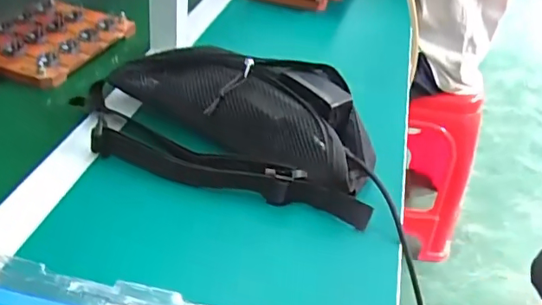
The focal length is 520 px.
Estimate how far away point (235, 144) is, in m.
0.491
